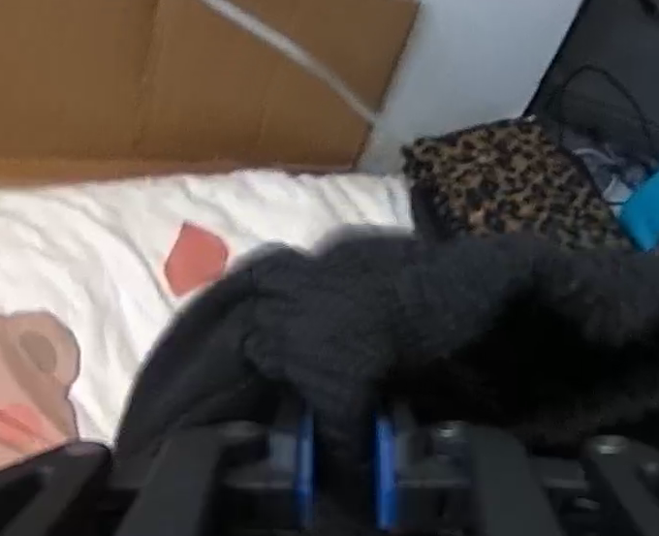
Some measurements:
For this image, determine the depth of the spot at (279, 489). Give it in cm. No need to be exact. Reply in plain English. The spot at (279, 489) lies at roughly 10cm from the camera.
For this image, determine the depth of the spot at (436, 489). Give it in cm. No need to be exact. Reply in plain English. The spot at (436, 489) lies at roughly 10cm from the camera.
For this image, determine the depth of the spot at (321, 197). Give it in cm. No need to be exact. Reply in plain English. The spot at (321, 197) lies at roughly 66cm from the camera.
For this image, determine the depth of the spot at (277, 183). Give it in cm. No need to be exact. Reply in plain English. The spot at (277, 183) lies at roughly 65cm from the camera.
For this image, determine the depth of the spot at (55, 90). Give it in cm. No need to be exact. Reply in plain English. The spot at (55, 90) lies at roughly 59cm from the camera.
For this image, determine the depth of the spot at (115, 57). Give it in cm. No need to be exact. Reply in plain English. The spot at (115, 57) lies at roughly 58cm from the camera.
